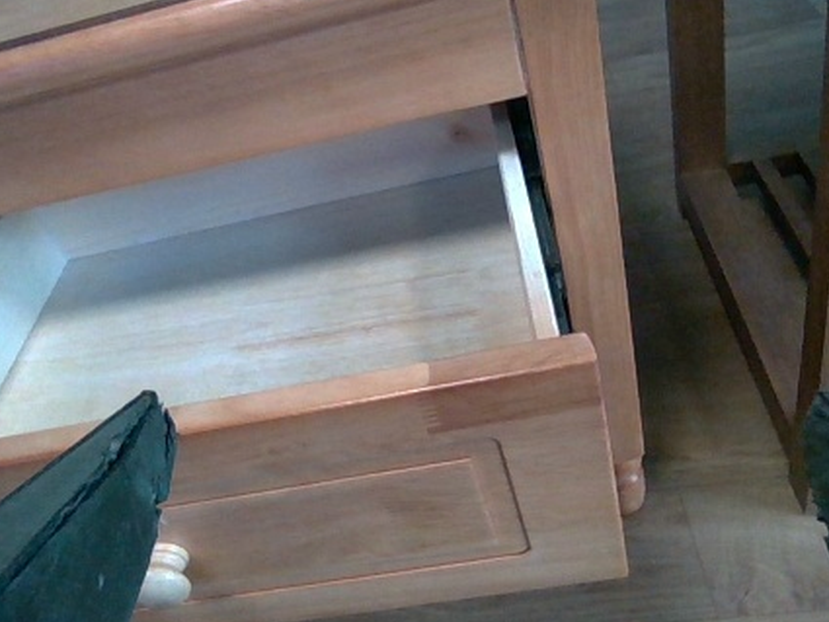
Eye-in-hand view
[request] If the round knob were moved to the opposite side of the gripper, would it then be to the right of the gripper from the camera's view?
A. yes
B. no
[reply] A.
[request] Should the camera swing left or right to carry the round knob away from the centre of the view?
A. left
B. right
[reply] B.
